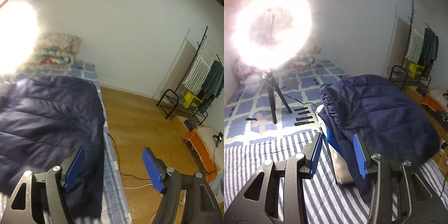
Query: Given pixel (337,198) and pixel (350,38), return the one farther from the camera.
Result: Pixel (350,38).
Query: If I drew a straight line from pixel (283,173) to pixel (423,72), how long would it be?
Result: About 278.2 centimetres.
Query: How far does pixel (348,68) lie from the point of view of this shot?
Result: About 146.5 centimetres.
